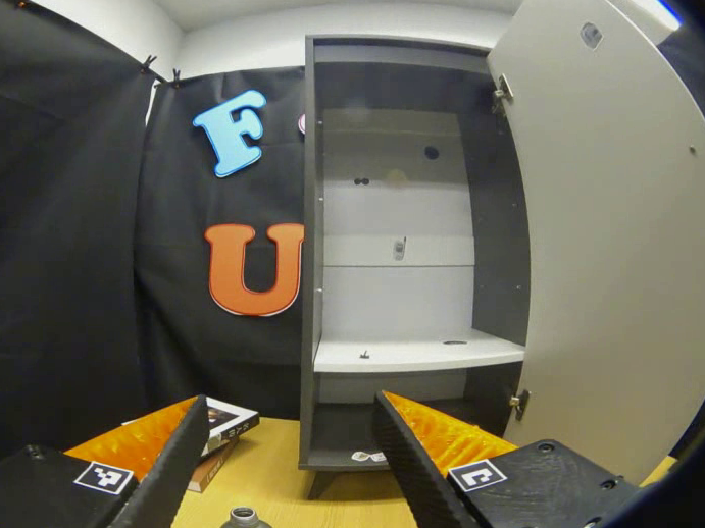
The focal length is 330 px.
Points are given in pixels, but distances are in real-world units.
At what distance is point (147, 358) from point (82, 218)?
50.8 cm

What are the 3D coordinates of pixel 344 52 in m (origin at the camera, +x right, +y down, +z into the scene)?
(0.004, -0.439, 0.483)

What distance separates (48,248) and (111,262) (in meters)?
0.201

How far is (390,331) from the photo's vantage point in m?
0.683

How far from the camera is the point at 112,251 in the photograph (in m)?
0.728

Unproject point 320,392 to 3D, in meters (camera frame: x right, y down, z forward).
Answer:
(-0.059, 0.316, 0.652)

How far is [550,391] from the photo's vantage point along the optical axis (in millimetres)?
357

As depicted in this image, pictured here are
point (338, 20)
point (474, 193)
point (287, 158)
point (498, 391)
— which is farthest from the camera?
point (338, 20)

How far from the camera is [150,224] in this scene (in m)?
0.813

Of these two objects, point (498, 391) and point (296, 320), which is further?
point (296, 320)

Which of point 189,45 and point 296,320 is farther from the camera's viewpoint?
point 189,45

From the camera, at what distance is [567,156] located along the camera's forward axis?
1.119 ft

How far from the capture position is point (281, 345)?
803mm

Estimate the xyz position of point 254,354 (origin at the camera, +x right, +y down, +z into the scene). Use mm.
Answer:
(-251, 274, 802)

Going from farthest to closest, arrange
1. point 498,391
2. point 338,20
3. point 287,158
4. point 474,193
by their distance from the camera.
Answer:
point 338,20
point 287,158
point 474,193
point 498,391

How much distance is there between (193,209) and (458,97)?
0.790 meters

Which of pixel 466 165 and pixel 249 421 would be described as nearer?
pixel 249 421

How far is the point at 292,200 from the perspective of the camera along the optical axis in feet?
2.917

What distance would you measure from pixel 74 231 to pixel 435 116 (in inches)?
39.14

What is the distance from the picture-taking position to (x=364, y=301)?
26.85 inches

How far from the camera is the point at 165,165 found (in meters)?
0.853

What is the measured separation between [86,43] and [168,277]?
91.3cm

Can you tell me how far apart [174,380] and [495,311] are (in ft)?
2.906
